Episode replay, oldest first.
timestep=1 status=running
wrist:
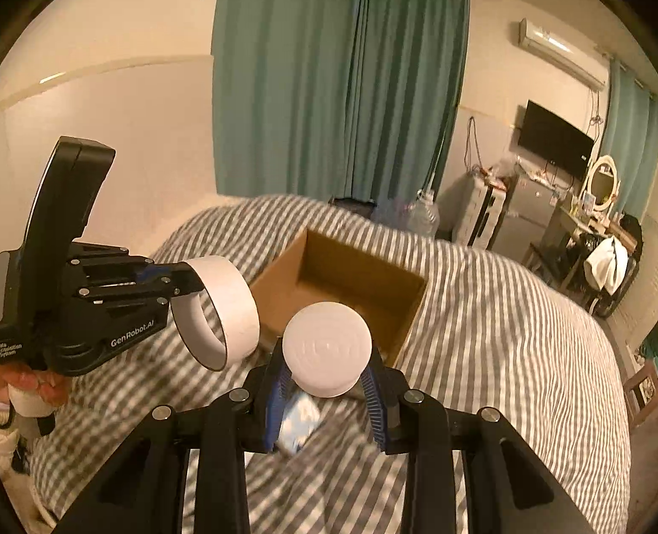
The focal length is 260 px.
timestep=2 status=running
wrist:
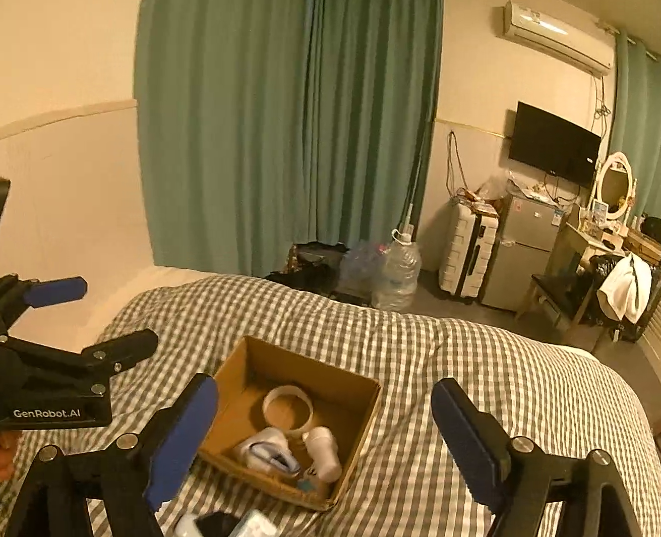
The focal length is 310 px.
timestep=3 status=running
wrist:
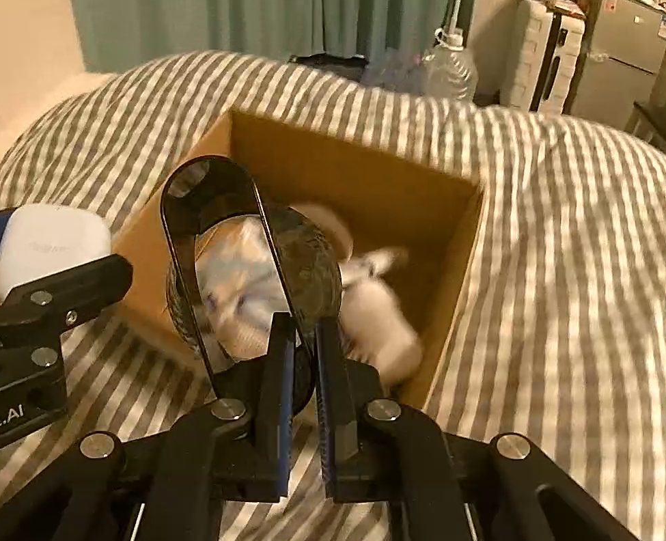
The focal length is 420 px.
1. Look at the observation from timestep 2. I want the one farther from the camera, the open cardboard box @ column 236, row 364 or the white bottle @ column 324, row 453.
open cardboard box
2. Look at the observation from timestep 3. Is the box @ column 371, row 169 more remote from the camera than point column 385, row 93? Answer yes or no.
No.
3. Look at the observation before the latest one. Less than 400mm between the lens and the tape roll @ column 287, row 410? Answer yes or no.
No.
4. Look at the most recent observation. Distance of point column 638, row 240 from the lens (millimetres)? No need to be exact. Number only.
319
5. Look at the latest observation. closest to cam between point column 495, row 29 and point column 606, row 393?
point column 606, row 393
